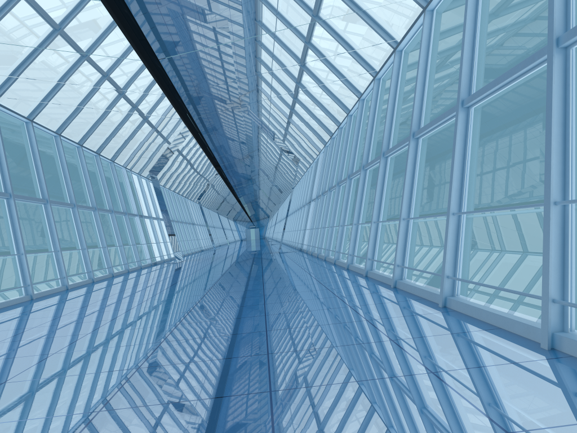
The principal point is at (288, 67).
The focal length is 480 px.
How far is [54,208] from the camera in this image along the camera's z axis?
29672 millimetres

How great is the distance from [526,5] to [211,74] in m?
42.3

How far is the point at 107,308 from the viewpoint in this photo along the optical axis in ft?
24.7

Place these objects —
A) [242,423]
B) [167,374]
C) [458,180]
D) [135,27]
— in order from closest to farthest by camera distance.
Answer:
[242,423]
[167,374]
[458,180]
[135,27]

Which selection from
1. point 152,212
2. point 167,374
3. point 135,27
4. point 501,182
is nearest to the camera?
point 167,374

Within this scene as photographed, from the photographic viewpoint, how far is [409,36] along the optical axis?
971 cm

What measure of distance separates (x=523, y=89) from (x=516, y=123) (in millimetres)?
3799

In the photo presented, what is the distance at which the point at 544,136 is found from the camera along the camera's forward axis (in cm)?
3679

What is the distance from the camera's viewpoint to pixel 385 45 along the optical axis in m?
9.98

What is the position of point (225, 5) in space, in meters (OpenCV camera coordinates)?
(-0.83, -0.81, 6.28)

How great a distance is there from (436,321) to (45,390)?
328 cm

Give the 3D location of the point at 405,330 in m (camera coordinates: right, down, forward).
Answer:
(1.03, 2.31, 4.20)

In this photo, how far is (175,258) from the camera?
873 inches

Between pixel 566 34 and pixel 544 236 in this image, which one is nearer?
pixel 544 236

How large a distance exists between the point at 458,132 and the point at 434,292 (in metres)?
1.89

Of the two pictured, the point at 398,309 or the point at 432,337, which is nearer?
the point at 432,337

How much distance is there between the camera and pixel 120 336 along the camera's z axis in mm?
5076

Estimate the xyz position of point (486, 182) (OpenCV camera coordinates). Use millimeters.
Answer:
(12736, 7404, 30677)

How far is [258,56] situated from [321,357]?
17.9 feet

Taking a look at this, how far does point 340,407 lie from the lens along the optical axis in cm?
253

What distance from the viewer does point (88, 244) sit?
29135 millimetres

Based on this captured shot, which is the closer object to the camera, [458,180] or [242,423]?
[242,423]

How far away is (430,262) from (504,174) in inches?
465
